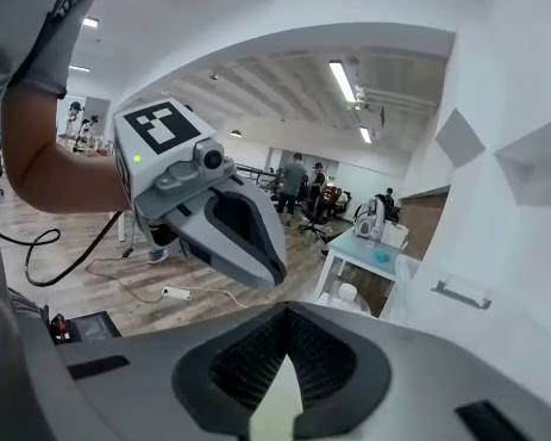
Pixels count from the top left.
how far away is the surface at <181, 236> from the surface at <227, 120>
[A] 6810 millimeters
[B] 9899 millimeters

A

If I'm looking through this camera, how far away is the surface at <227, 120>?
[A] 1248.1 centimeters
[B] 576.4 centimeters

B

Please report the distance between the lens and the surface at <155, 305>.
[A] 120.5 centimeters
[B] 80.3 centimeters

A

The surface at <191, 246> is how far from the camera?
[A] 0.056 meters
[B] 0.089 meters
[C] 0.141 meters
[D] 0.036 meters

C

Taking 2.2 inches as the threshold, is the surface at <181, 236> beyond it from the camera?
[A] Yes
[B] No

A

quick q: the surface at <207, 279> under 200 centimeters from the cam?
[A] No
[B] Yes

B

